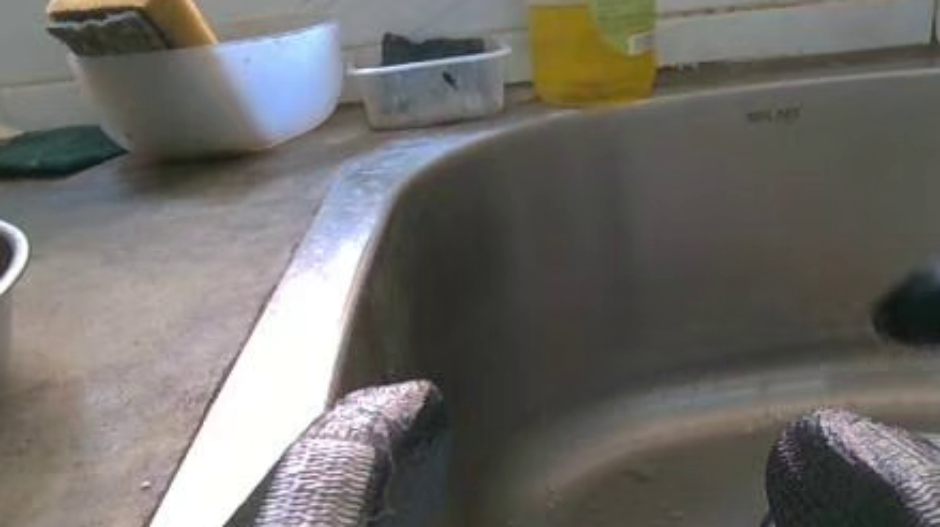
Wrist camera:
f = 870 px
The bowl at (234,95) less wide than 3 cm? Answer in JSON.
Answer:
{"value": false}
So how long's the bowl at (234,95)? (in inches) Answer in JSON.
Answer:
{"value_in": 4.7}
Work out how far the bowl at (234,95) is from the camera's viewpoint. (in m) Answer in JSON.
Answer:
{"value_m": 0.414}
